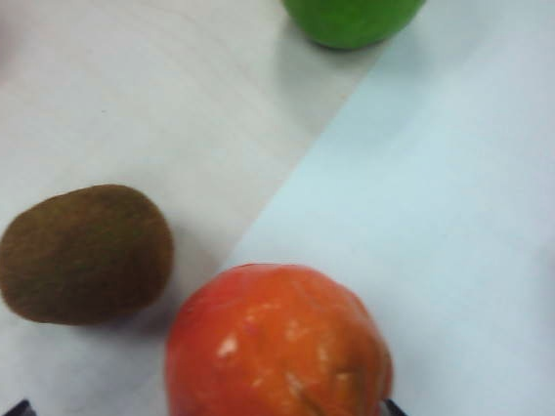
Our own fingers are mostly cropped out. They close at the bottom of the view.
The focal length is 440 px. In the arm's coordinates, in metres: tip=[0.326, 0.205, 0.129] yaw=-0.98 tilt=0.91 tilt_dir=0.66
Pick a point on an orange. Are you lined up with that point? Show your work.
Orange: at (277, 370)
Going straight down, the gripper lands at: (224, 404)
Gap right in the picture ≈ 0.014 m
Gap up in the picture ≈ 0.009 m
Picture right, in the arm's axes = (cos(yaw), sin(yaw)) = (cos(-0.98), sin(-0.98)) = (0.557, -0.830)
Picture up, in the arm's axes = (-sin(yaw), cos(yaw)) = (0.830, 0.557)
Move = gap right * picture right + gap up * picture up = 0.014 * (0.557, -0.830) + 0.009 * (0.830, 0.557) = (0.015, -0.007) m
Target = tip + move = (0.326, 0.205) + (0.015, -0.007) = (0.341, 0.198) m
Length of the move = sqrt(0.015^2 + (-0.007)^2) = 0.017 m
Lined up (within 0.02 m)? 0.017 < 0.02, so yes
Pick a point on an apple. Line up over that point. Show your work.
Apple: at (334, 23)
Going straight down, the gripper lands at: (224, 404)
Gap right in the picture ≈ 0.039 m
Gap up in the picture ≈ 0.166 m
Picture right, in the arm's axes = (cos(yaw), sin(yaw)) = (cos(-0.98), sin(-0.98)) = (0.557, -0.830)
Picture up, in the arm's axes = (-sin(yaw), cos(yaw)) = (0.830, 0.557)
Move = gap right * picture right + gap up * picture up = 0.039 * (0.557, -0.830) + 0.166 * (0.830, 0.557) = (0.160, 0.060) m
Target = tip + move = (0.326, 0.205) + (0.160, 0.060) = (0.486, 0.265) m
Length of the move = sqrt(0.160^2 + 0.060^2) = 0.171 m
Lined up to begin with (within 0.02 m)? 0.171 >= 0.02, so no
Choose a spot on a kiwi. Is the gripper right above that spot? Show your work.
Kiwi: at (84, 258)
Going straight down, the gripper lands at: (224, 404)
Gap right in the picture ≈ -0.058 m
Gap up in the picture ≈ 0.048 m
Picture right, in the arm's axes = (cos(yaw), sin(yaw)) = (cos(-0.98), sin(-0.98)) = (0.557, -0.830)
Picture up, in the arm's axes = (-sin(yaw), cos(yaw)) = (0.830, 0.557)
Move = gap right * picture right + gap up * picture up = -0.058 * (0.557, -0.830) + 0.048 * (0.830, 0.557) = (0.008, 0.075) m
Target = tip + move = (0.326, 0.205) + (0.008, 0.075) = (0.334, 0.280) m
Length of the move = sqrt(0.008^2 + 0.075^2) = 0.075 m
Lined up (within 0.02 m)? 0.075 >= 0.02, so no
